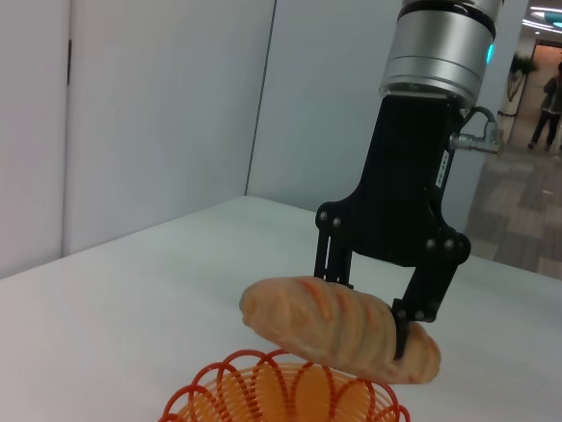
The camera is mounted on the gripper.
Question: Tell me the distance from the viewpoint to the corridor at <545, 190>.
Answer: approximately 348.0 cm

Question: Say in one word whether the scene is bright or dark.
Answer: Bright

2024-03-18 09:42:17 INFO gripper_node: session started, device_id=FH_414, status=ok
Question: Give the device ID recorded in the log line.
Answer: The device ID in the log line is FH_414.

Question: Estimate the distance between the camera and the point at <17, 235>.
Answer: approximately 52.7 cm

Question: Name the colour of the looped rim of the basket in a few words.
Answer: Reddish orange

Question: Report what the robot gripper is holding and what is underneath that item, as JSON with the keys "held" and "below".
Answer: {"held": "bread", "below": "woven basket"}

